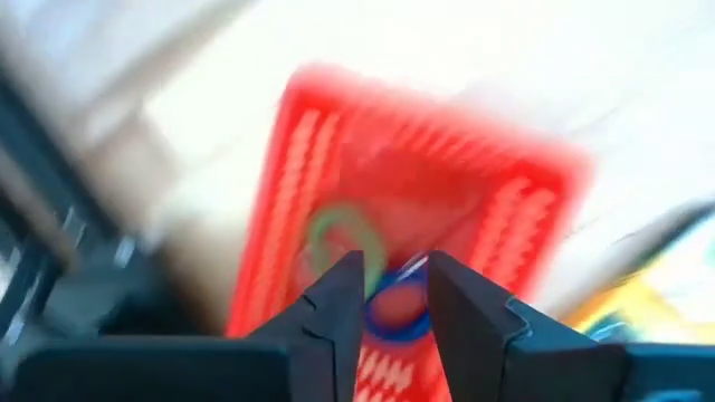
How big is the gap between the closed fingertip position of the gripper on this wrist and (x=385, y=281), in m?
0.095

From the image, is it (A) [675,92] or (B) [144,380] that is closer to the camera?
(B) [144,380]

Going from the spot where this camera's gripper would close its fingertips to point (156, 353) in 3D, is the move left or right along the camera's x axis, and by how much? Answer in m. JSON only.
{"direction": "left", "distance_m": 0.030}

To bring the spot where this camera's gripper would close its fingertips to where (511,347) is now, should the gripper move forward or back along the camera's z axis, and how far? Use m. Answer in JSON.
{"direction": "back", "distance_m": 0.053}

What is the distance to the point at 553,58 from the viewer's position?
0.171 m

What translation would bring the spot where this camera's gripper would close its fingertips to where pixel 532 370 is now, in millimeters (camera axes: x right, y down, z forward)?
(14, 4, -59)

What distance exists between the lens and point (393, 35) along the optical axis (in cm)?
17.9

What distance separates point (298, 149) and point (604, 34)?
0.495 feet

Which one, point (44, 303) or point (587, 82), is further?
point (44, 303)

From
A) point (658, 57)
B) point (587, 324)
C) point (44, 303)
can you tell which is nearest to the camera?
point (658, 57)

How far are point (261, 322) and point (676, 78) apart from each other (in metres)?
0.234

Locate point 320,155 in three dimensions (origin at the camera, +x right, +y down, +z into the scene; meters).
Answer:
(-0.021, -0.025, 0.183)

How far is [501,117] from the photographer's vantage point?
18.0 centimetres

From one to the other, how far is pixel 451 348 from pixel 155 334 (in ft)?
0.650

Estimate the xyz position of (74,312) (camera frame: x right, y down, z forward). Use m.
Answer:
(-0.172, 0.064, 0.214)

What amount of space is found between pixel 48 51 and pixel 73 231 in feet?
0.347

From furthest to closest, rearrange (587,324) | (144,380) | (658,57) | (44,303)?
(44,303) > (587,324) > (658,57) > (144,380)

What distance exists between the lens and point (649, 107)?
0.556ft

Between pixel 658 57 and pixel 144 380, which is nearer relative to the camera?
pixel 144 380

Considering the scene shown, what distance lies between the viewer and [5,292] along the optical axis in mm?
208

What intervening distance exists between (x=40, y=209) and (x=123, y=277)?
0.068 meters

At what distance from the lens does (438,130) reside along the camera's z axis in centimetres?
18.5

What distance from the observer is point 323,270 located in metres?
0.206

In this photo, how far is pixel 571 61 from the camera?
0.558 ft

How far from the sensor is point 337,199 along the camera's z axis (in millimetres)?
198

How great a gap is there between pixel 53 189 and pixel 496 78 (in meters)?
0.258

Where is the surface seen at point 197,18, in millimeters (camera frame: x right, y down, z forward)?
(-88, -100, 192)
